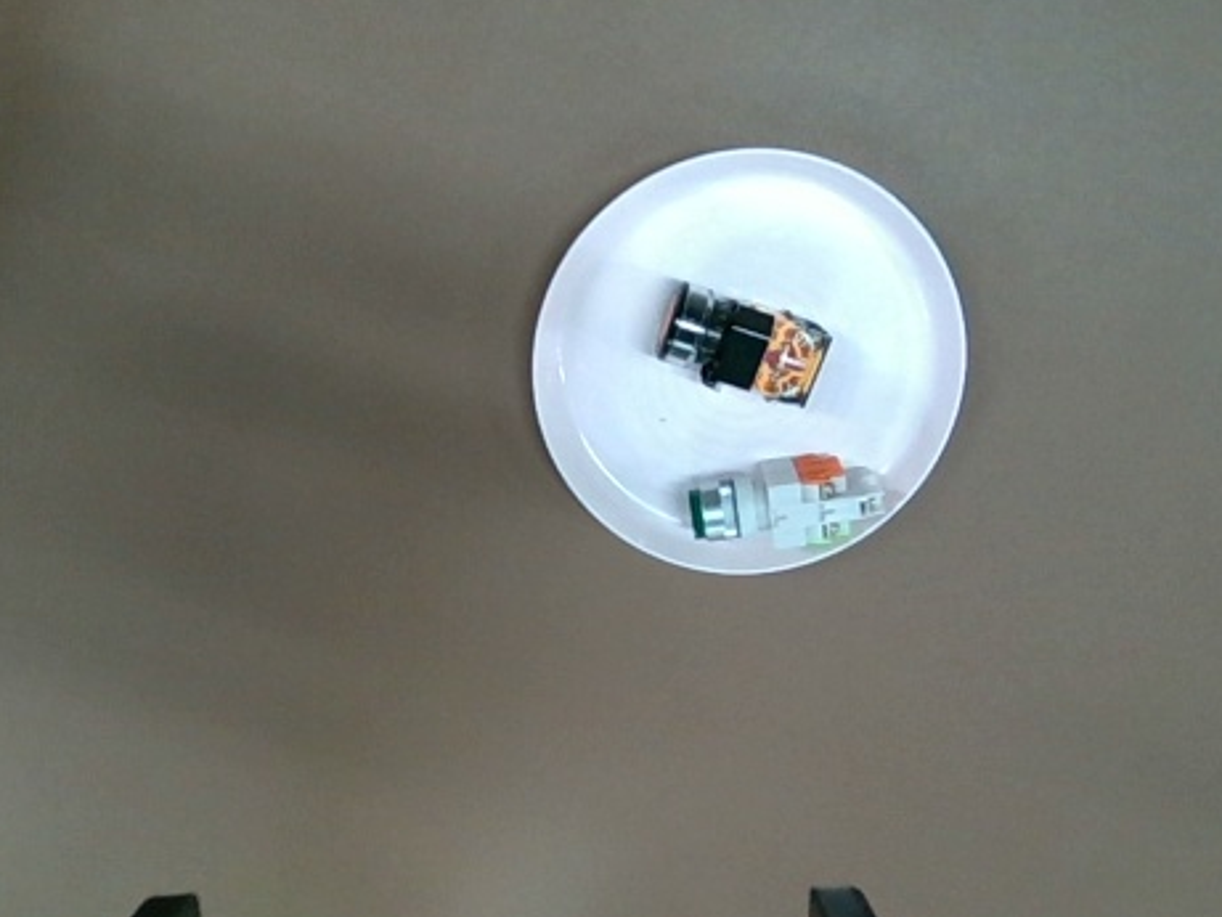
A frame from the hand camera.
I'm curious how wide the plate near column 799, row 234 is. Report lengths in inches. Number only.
7.2
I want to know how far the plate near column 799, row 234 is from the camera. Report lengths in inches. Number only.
16.9
